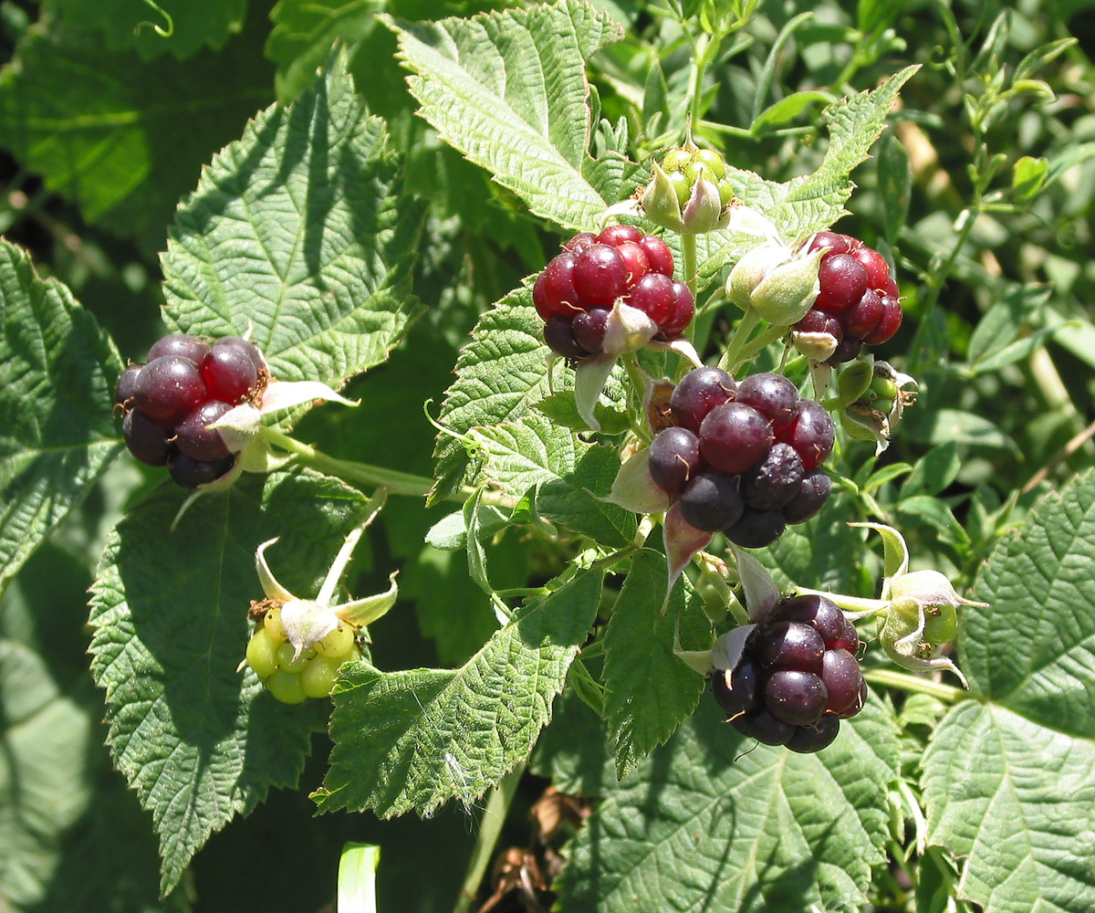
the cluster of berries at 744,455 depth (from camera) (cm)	12.3
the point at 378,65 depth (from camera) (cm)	19.8
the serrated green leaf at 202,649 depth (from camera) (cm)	16.5
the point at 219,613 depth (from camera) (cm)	16.7
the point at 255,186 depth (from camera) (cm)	17.6
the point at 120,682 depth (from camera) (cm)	16.3
